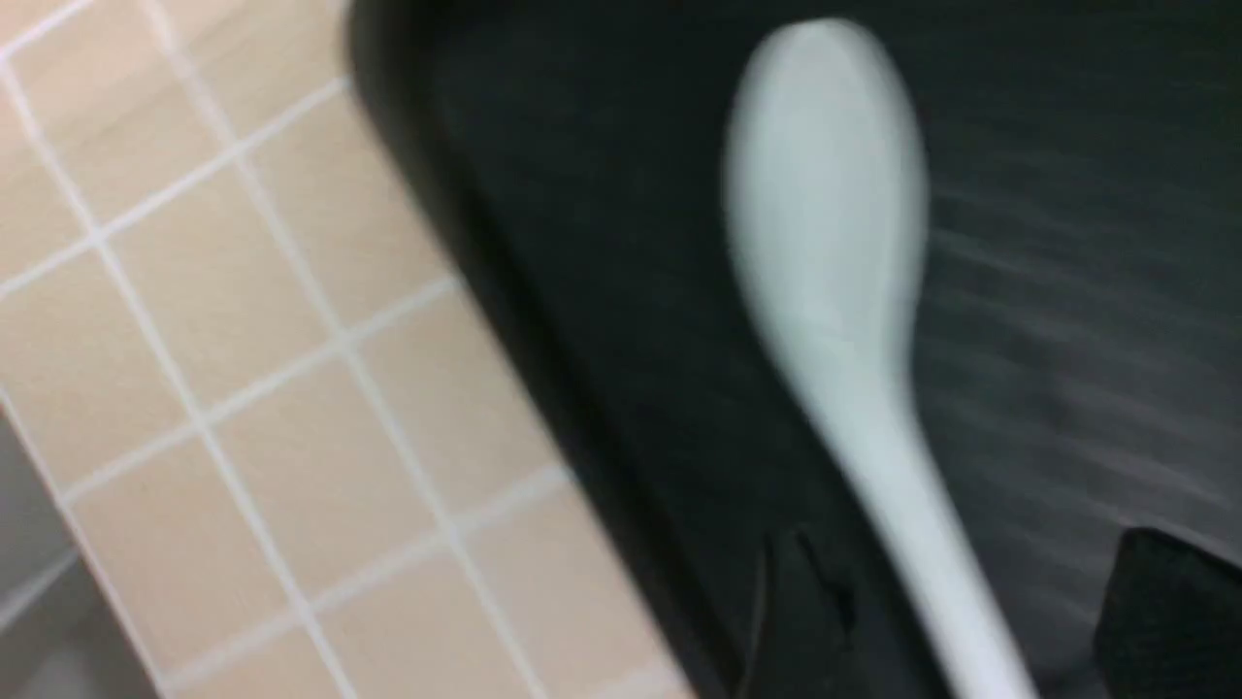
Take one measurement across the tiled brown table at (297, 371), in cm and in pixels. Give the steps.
Actual span ≈ 11.4 cm
Opposite edges: (54, 495), (461, 289)
Span in the image = sqrt((461 - 54)^2 + (495 - 289)^2) = 456 px
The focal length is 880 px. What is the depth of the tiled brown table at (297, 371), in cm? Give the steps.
Distance = focal length * actual span / span in the image = 880 * 11.4 / 456 = 22.0 cm
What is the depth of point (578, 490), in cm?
20.6
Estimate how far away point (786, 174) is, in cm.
19.8
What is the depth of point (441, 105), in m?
0.21
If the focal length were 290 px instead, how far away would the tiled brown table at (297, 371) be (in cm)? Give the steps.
Distance = focal length * actual span / span in the image = 290 * 11.4 / 456 = 7.2 cm
